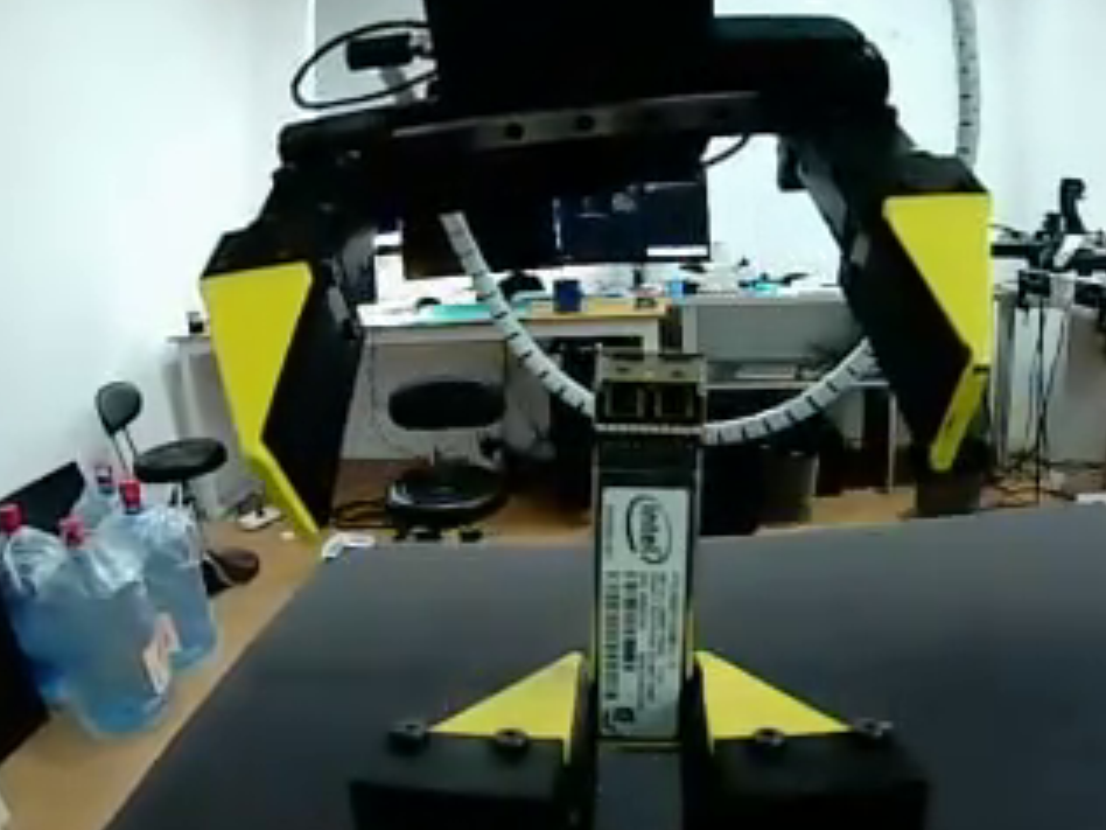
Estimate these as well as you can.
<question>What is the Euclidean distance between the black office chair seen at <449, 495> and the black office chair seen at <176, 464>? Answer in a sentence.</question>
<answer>The vector from the black office chair seen at <449, 495> to the black office chair seen at <176, 464> has a length of 0.87 metres.</answer>
